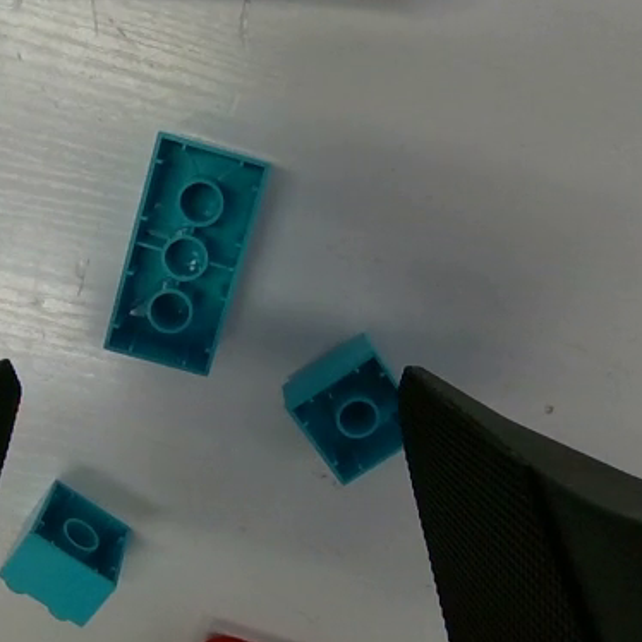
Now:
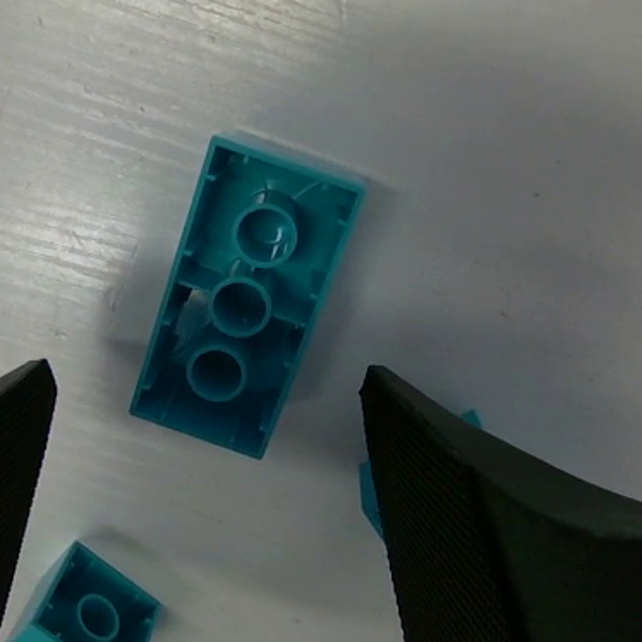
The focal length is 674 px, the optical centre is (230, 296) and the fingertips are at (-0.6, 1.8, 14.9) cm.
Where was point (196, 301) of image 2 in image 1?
[151, 257]
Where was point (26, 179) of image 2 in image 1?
[10, 177]
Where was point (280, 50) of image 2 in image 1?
[201, 73]
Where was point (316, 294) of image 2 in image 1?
[240, 243]
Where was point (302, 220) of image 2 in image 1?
[226, 193]
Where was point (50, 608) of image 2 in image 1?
[43, 524]
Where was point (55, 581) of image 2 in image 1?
[44, 506]
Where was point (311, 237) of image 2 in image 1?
[233, 205]
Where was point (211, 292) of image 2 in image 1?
[162, 249]
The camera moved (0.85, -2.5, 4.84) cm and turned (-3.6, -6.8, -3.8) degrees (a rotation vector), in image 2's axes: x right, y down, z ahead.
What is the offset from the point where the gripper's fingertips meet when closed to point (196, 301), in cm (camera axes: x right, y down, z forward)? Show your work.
In image 1: (151, 257)
Lens distortion: small
Corrected for the turn = (151, 257) rotated by (3.6, 6.8, 3.8) degrees = (235, 212)
Shift in y = 212 - 301 = -89 px
Pixels from centre = 212 - 296 = -84 px
Depth = (focal length * move down - pixels from centre * move ahead) / shift = (674 * (-2.5) - (-84) * 4.84) / (-89) = (-1685 - (-406.56)) / (-89) = -1278.44 / (-89) = 14.4 cm
Right of the camera = (x - centre x) * depth / focal length = (196 - 230) * 14.4 / 674 = -0.7 cm
Down from the camera = (y - centre y) * depth / focal length = (301 - 296) * 14.4 / 674 = 0.1 cm
From the fingertips = (right, down, depth) - fingertips = (-0.7, 0.1, 14.4) - (-0.6, 1.8, 14.9) = (-0.1, -1.7, -0.5) cm
Between the fingers? maybe
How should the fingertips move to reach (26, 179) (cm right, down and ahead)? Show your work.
In image 1: (10, 177)
Lens distortion: small
Corrected for the turn = (10, 177) rotated by (3.6, 6.8, 3.8) degrees = (103, 126)
Shift in x = 103 - 26 = 77 px
Pixels from centre = 103 - 230 = -127 px
Depth = (focal length * move right - pixels from centre * move ahead) / shift = (674 * 0.85 - (-127) * 4.84) / 77 = (572.9 - (-614.68)) / 77 = 1187.58 / 77 = 15.4 cm
Right of the camera = (x - centre x) * depth / focal length = (26 - 230) * 15.4 / 674 = -4.7 cm
Down from the camera = (y - centre y) * depth / focal length = (179 - 296) * 15.4 / 674 = -2.7 cm
From the fingertips = (right, down, depth) - fingertips = (-4.7, -2.7, 15.4) - (-0.6, 1.8, 14.9) = (-4.1, -4.5, 0.5) cm
Between the fingers? no
